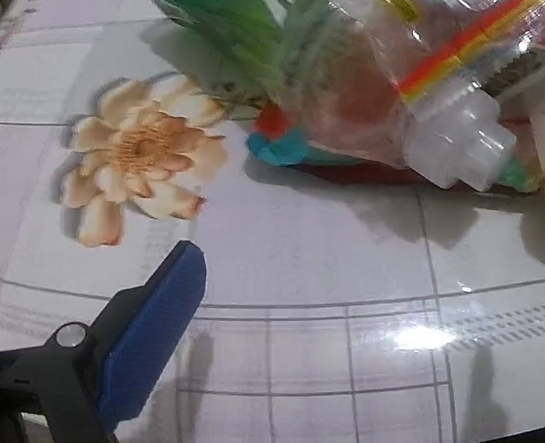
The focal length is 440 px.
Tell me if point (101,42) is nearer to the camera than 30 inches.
yes
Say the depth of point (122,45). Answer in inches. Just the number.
11.2
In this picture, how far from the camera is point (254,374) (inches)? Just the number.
6.6
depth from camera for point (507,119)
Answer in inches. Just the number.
7.2
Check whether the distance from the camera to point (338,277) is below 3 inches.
no
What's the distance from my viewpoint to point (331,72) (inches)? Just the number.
6.5
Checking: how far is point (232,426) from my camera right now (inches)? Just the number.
6.2
